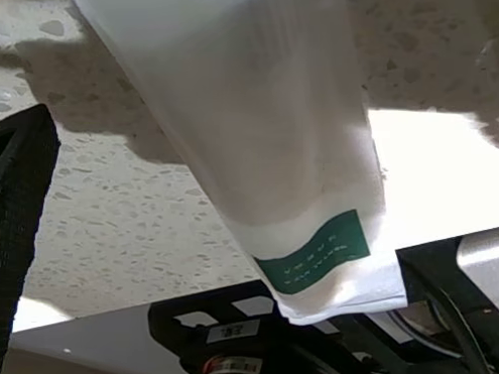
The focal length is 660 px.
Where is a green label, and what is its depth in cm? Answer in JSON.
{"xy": [294, 271], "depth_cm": 16.4}
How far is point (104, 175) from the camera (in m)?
0.158
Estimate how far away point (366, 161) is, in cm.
13.9
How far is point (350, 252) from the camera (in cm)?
17.2
